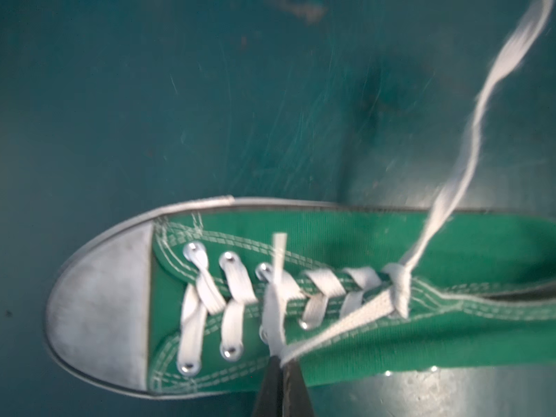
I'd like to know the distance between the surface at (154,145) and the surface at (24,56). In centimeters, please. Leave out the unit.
11.4
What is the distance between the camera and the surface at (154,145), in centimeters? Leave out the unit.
15.3
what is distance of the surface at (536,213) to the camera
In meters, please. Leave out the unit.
0.136
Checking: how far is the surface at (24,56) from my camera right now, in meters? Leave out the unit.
0.170
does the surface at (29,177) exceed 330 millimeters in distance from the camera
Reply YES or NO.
NO.
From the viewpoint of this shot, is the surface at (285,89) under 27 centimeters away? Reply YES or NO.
YES.
